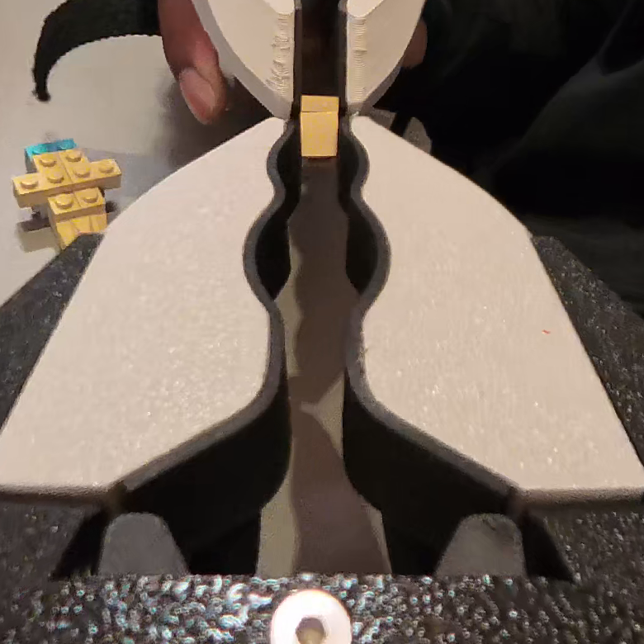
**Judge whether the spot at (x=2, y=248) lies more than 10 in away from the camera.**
no

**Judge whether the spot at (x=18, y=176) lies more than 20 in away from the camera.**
no

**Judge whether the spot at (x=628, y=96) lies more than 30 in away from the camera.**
no

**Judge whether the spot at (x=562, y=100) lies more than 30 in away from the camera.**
no

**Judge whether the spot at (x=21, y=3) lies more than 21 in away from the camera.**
no

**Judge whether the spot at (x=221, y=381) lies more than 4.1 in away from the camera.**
no

